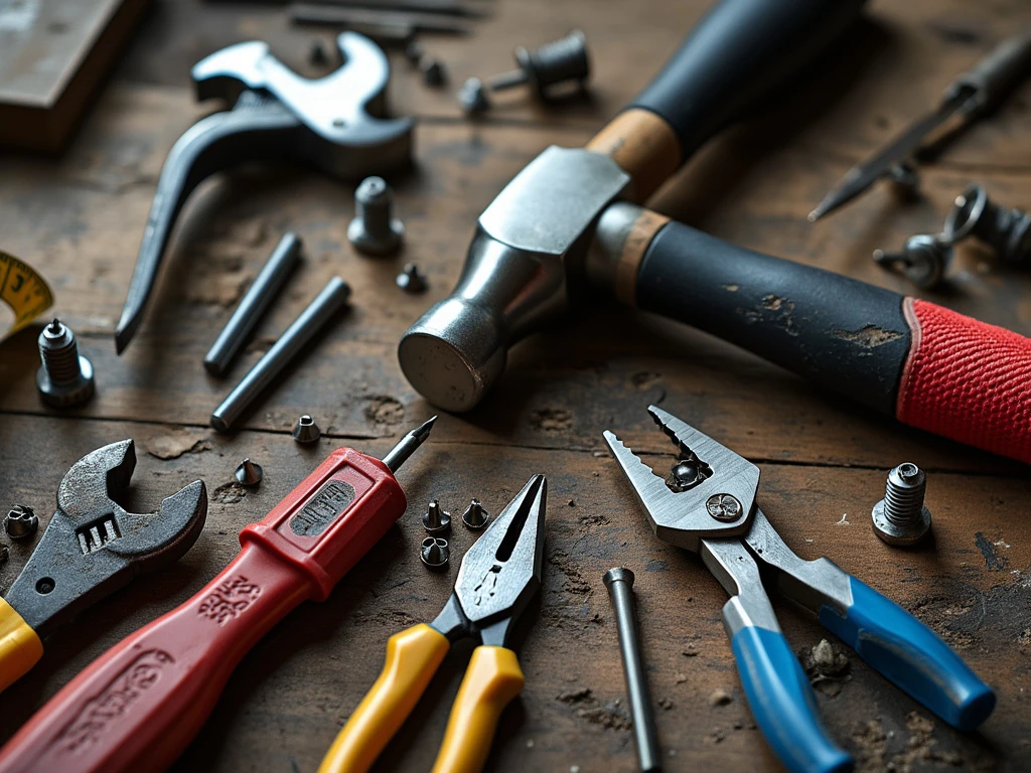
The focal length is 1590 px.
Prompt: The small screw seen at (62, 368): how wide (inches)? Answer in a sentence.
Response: A gripper closing on the small screw seen at (62, 368) needs an opening of about 0.8 inches.

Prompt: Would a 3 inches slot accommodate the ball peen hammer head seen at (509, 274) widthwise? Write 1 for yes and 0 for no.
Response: 1

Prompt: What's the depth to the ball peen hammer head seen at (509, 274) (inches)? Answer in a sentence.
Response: The camera depth at the ball peen hammer head seen at (509, 274) is 22.4 inches.

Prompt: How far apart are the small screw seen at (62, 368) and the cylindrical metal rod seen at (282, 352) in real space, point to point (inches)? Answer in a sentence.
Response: The distance of the small screw seen at (62, 368) from the cylindrical metal rod seen at (282, 352) is about 3.0 inches.

